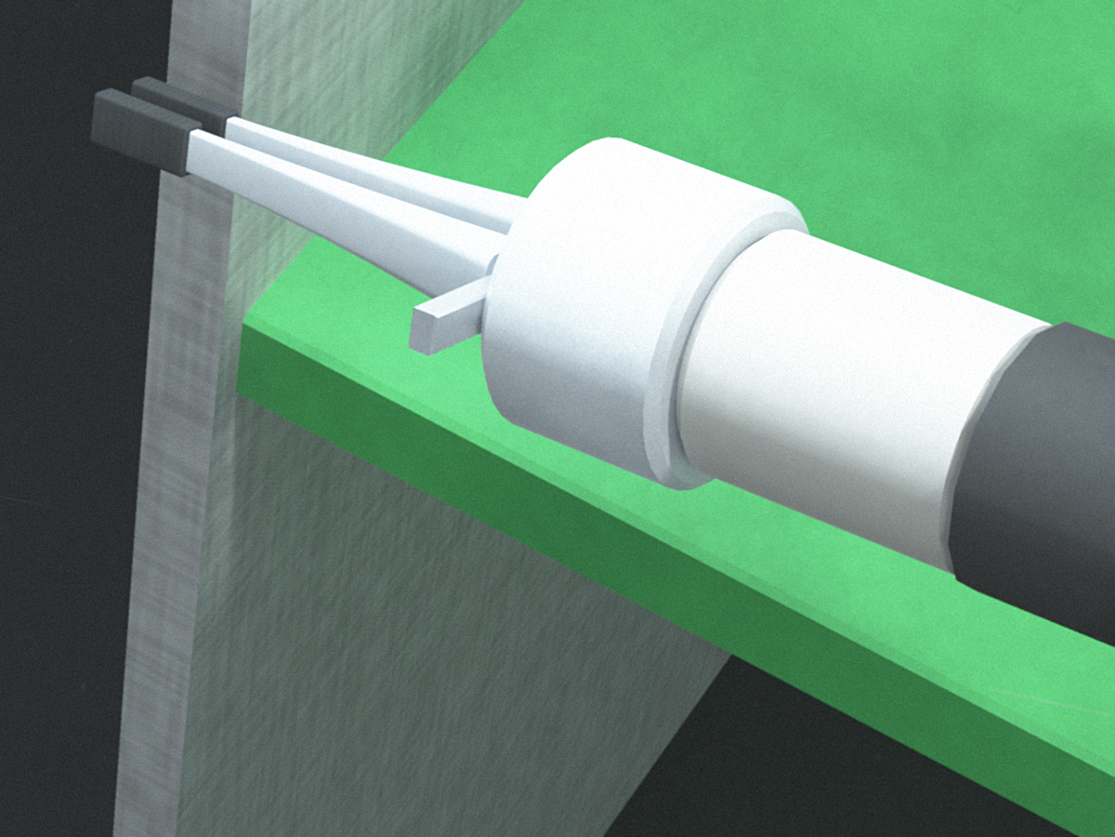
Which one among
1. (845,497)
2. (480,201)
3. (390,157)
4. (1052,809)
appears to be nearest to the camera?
(845,497)

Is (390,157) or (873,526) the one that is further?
(390,157)

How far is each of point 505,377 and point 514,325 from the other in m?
0.013

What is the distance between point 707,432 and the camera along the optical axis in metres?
0.793

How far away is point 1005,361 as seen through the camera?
30.17 inches

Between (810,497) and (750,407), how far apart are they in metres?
0.021

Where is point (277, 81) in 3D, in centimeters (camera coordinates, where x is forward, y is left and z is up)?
(92.2, 6.4, 7.7)

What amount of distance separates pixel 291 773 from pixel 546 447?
27.5 centimetres

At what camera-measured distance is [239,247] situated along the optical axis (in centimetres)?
95.0

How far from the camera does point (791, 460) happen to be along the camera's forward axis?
78.3cm

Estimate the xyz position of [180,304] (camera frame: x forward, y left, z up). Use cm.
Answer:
(96.8, 9.1, 2.7)

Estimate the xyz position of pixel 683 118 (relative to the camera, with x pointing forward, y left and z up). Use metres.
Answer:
(1.039, -0.032, 0.077)

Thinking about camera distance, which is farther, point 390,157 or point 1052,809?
point 390,157

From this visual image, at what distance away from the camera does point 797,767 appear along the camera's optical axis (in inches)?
67.83

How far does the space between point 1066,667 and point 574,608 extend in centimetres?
51.9

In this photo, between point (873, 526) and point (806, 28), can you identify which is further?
point (806, 28)

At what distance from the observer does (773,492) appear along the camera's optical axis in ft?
2.606

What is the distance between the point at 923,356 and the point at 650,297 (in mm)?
56

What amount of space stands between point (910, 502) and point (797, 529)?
0.185m

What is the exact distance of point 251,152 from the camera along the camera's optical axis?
2.825 feet

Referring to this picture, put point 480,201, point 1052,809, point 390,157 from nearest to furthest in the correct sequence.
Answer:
point 480,201, point 1052,809, point 390,157

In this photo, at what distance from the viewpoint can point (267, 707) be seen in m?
1.150

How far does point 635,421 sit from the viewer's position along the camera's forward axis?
2.609ft
